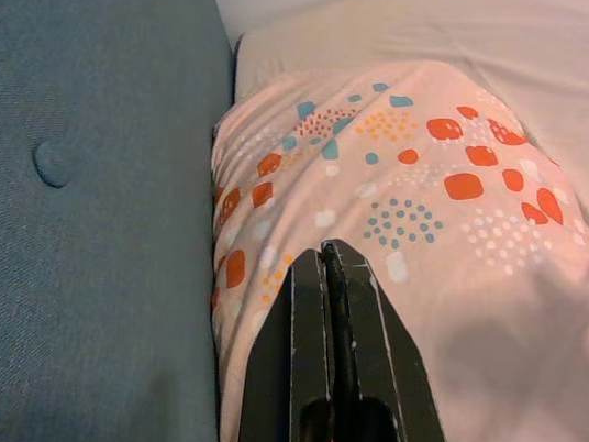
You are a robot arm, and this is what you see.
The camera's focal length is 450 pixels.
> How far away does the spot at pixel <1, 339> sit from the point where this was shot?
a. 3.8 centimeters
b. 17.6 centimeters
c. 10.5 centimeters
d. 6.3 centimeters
b.
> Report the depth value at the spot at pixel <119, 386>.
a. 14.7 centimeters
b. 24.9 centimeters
b.
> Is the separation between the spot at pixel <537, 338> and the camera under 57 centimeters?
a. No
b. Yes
b.
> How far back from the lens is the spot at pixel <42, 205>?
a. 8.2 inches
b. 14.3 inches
a.
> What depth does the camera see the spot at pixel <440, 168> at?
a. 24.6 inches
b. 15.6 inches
b.
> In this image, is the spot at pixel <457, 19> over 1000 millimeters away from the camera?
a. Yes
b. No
b.
